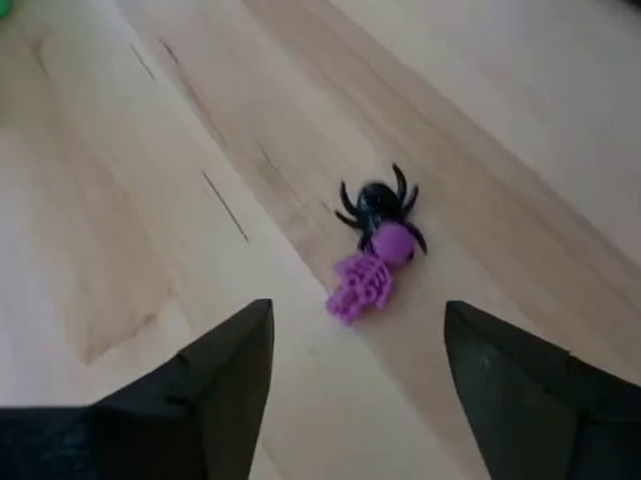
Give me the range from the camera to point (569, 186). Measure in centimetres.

13.6 centimetres

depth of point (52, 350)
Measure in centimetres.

16.5 centimetres

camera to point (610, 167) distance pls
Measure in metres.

0.134 metres

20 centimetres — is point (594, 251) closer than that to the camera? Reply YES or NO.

YES

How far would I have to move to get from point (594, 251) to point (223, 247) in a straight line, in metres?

0.122 metres

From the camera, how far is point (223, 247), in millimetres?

159 millimetres

